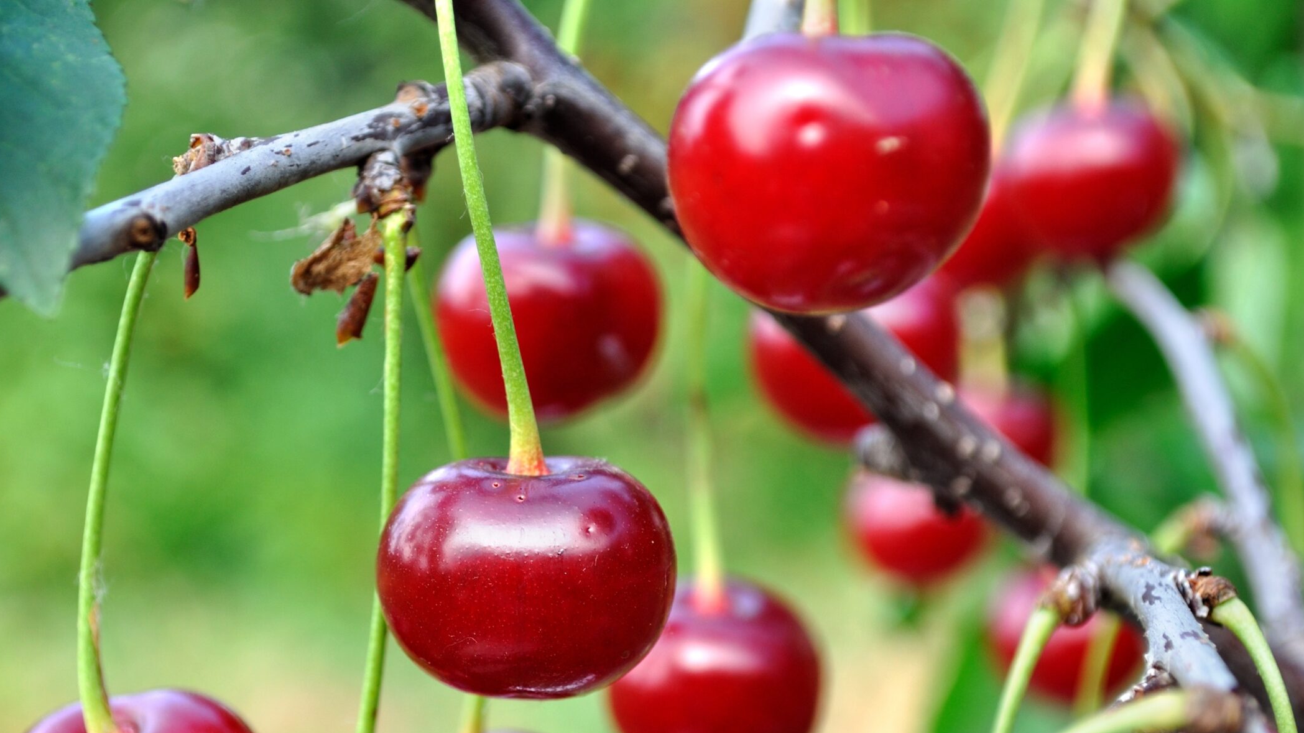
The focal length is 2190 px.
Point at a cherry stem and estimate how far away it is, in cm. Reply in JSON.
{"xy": [387, 507], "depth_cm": 16.5}
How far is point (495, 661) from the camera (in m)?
0.153
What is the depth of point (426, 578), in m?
0.152
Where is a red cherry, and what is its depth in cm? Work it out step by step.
Location: (827, 168)
Edge pixels: (675, 196), (987, 135)
Size in pixels = √((987 − 675)² + (196 − 135)²) = 318 px
Real size ≈ 2.2 cm
Depth = focal length × real size ÷ size in pixels = 2190 × 2.2 ÷ 318 = 15.2 cm
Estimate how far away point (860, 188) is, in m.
0.152
